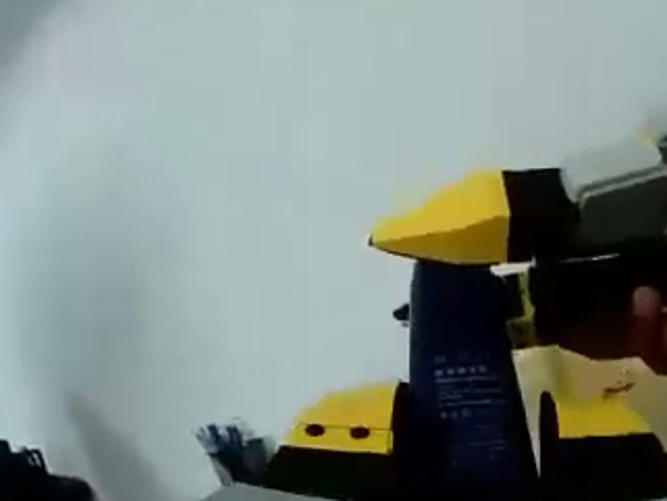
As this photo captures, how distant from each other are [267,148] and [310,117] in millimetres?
95

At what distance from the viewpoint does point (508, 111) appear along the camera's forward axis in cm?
54.6

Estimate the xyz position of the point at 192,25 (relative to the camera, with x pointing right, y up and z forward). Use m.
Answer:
(-0.357, 0.481, 0.886)

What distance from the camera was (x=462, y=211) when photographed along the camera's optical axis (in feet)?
0.436

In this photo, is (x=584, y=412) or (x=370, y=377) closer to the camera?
(x=584, y=412)

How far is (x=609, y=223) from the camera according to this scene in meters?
0.115

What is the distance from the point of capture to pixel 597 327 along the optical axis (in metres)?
0.151

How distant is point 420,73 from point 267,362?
0.515 meters

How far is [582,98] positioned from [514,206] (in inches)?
19.75

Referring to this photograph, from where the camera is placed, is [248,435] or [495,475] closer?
[495,475]

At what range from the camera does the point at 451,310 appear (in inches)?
5.00

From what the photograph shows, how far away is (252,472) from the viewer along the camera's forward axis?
626 mm

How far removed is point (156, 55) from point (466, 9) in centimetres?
73.5

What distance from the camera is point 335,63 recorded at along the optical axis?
68.7 centimetres

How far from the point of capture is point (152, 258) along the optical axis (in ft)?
2.805

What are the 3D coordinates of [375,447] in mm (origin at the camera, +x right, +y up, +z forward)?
(6, -39, 80)

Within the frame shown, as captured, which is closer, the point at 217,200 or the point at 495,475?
the point at 495,475
